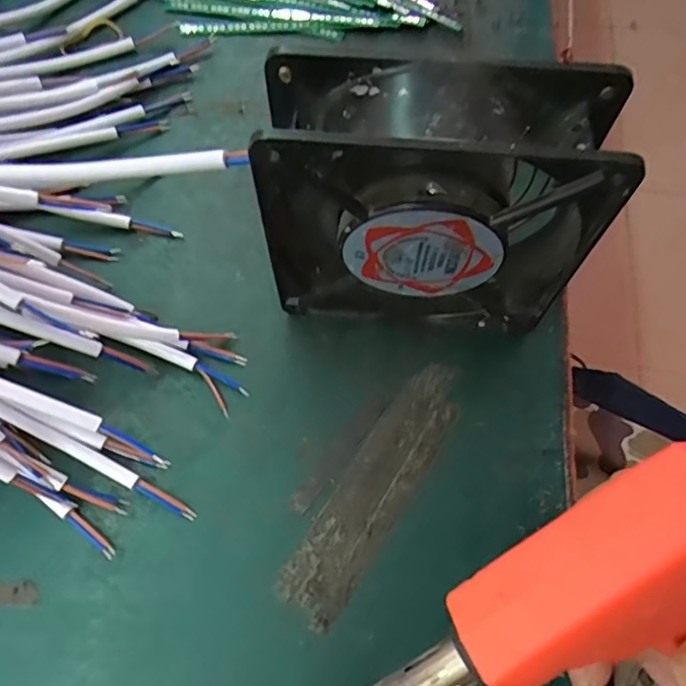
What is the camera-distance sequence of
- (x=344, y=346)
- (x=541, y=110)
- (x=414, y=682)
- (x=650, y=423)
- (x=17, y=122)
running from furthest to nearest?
(x=650, y=423)
(x=17, y=122)
(x=344, y=346)
(x=541, y=110)
(x=414, y=682)

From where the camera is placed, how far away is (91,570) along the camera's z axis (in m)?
0.236

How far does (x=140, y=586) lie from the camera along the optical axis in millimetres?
234

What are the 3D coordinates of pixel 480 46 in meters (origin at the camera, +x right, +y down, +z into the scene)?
(0.085, -0.184, 0.359)

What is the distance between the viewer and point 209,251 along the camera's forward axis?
0.977ft

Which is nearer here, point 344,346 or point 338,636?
point 338,636

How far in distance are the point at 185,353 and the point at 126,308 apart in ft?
0.109

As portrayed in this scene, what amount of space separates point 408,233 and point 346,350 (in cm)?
8.2

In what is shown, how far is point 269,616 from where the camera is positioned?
0.230 meters

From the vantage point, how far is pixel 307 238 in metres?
0.253

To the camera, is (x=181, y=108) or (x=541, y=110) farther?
(x=181, y=108)

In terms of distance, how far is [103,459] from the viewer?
24.5 cm

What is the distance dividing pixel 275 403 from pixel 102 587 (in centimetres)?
10.2

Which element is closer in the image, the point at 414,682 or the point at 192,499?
the point at 414,682

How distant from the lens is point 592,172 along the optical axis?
0.174 m

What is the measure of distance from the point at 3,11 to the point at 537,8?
1.098ft

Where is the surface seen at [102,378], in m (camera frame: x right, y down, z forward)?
(-0.108, 0.016, 0.261)

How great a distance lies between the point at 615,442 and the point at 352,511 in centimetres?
23.5

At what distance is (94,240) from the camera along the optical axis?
11.61 inches

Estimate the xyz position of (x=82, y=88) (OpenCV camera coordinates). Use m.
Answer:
(-0.145, -0.141, 0.321)

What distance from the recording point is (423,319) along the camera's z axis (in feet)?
0.926

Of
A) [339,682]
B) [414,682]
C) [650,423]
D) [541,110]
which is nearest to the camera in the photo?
[414,682]

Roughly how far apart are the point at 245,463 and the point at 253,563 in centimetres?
4.2
